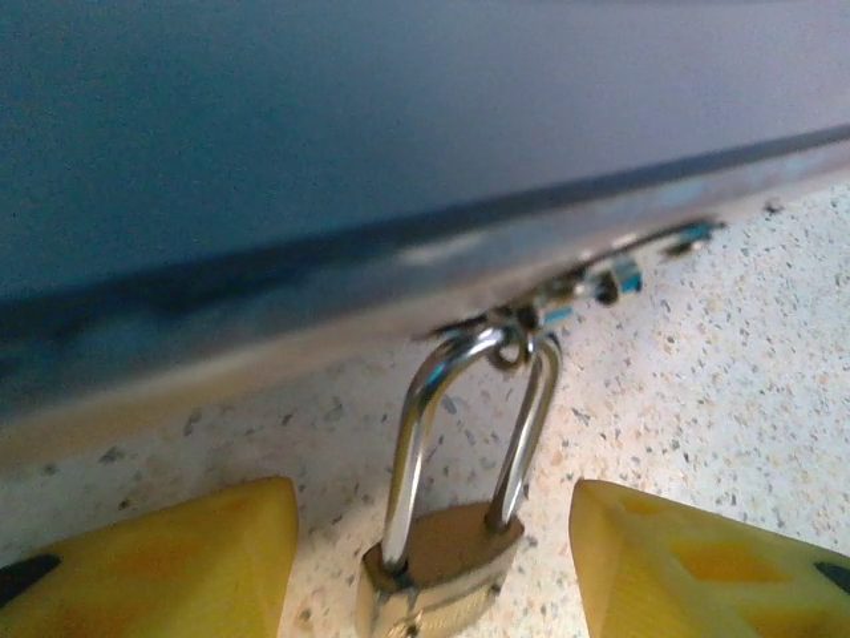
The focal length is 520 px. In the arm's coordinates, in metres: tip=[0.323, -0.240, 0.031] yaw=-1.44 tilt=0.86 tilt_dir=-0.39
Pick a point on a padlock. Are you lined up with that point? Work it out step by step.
Padlock: pixel (434, 572)
Spot straight below the gripper: (388, 499)
Error right in the image ~ 0.000 m
Error up in the image ~ -0.010 m
Image right, in the arm's axes = (cos(yaw), sin(yaw)) = (cos(-1.44), sin(-1.44)) = (0.130, -0.991)
Image up, in the arm's axes = (-sin(yaw), cos(yaw)) = (0.991, 0.130)
Move = error right * image right + error up * image up = 0.000 * (0.130, -0.991) + (-0.010) * (0.991, 0.130) = (-0.010, -0.001) m
New position = tip + move = (0.323, -0.240) + (-0.010, -0.001) = (0.313, -0.241) m
Length of the move = sqrt((-0.010)**2 + (-0.001)**2) = 0.010 m
Lined up (within 0.02 m)? 0.010 < 0.02, so yes
